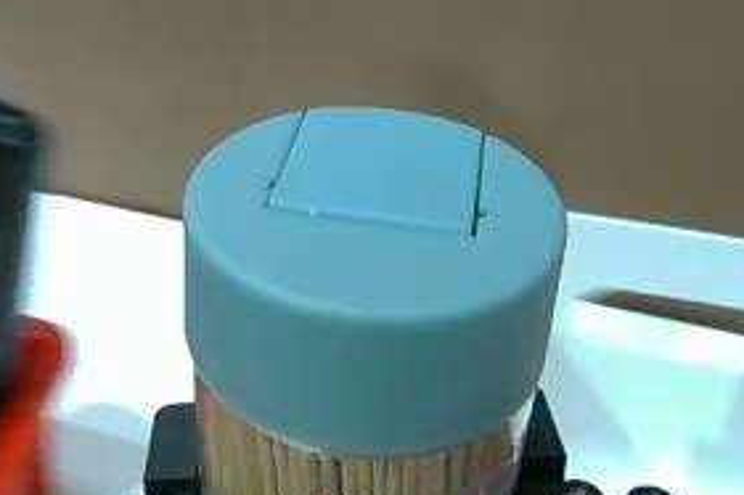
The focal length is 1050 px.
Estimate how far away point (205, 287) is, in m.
0.112
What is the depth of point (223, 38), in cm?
48.7
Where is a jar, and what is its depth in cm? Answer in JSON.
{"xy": [369, 250], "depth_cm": 11.1}
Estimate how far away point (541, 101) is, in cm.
47.2
